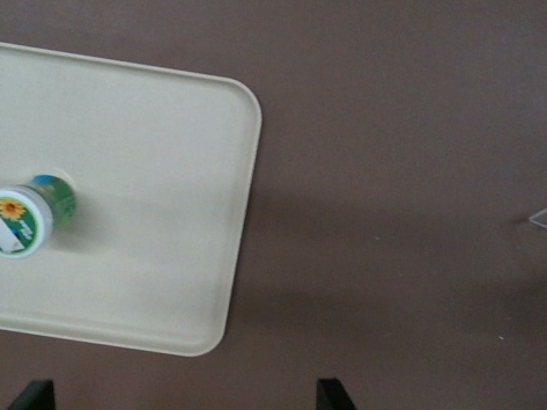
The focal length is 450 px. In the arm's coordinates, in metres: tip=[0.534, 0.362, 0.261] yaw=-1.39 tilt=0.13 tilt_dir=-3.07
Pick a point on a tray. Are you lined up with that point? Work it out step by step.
Tray: at (153, 171)
Going straight down, the gripper lands at: (210, 210)
Offset right in the image ≈ -0.051 m
Offset up in the image ≈ 0.038 m
Image right, in the arm's axes = (cos(yaw), sin(yaw)) = (cos(-1.39), sin(-1.39)) = (0.180, -0.984)
Image up, in the arm's axes = (-sin(yaw), cos(yaw)) = (0.984, 0.180)
Move = offset right × image right + offset up × image up = -0.051 × (0.180, -0.984) + 0.038 × (0.984, 0.180) = (0.028, 0.057) m
Goal = tip + move = (0.534, 0.362) + (0.028, 0.057) = (0.562, 0.419) m
Distance to move = √(0.028² + 0.057²) = 0.064 m
Lined up (within 0.02 m)? 0.064 ≥ 0.02, so no
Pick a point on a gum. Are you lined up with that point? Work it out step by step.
Gum: at (14, 220)
Going straight down, the gripper lands at: (210, 210)
Offset right in the image ≈ -0.141 m
Offset up in the image ≈ 0.016 m, ignoring height (the point only appears below the landing spot because of the viewpoint)
Image right, in the arm's axes = (cos(yaw), sin(yaw)) = (cos(-1.39), sin(-1.39)) = (0.180, -0.984)
Image up, in the arm's axes = (-sin(yaw), cos(yaw)) = (0.984, 0.180)
Move = offset right × image right + offset up × image up = -0.141 × (0.180, -0.984) + 0.016 × (0.984, 0.180) = (-0.010, 0.142) m
Goal = tip + move = (0.534, 0.362) + (-0.010, 0.142) = (0.524, 0.504) m
Distance to move = √((-0.010)² + 0.142²) = 0.142 m
Lined up (within 0.02 m)? 0.142 ≥ 0.02, so no
